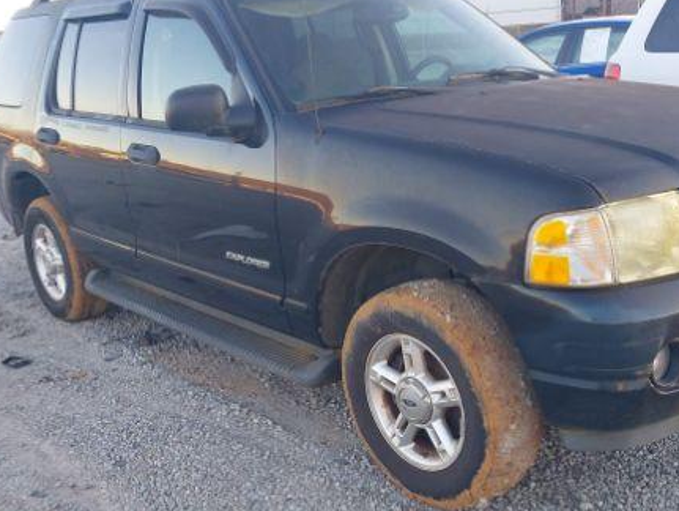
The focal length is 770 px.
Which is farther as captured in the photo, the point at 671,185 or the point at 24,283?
the point at 24,283

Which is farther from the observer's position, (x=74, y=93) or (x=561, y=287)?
(x=74, y=93)

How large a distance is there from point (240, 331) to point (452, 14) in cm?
189

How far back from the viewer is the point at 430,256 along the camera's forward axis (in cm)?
255

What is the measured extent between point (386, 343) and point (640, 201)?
988mm

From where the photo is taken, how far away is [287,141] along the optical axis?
296 cm

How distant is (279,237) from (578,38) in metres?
6.06

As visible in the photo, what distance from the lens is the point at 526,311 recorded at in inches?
89.1

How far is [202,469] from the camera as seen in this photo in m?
3.15

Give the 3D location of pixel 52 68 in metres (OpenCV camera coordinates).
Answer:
(-1.65, -1.07, 4.61)

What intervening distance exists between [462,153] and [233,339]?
4.94 feet

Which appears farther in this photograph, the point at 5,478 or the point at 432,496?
the point at 5,478

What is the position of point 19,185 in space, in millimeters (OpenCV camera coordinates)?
(-2078, -453, 5195)

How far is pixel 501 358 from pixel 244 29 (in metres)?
1.75

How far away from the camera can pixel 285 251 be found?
9.95ft

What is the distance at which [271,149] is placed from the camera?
301cm

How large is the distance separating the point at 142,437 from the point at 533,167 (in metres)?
2.16

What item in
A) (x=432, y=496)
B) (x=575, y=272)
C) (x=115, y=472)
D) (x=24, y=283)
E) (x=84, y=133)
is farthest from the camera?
(x=24, y=283)

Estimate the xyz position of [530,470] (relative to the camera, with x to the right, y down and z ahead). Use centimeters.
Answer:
(73, 82, 290)

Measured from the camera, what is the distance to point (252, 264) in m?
3.23

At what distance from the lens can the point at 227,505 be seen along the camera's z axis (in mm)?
2883

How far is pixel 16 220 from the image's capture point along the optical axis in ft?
17.5

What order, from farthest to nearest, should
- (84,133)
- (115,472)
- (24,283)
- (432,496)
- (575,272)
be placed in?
(24,283) → (84,133) → (115,472) → (432,496) → (575,272)
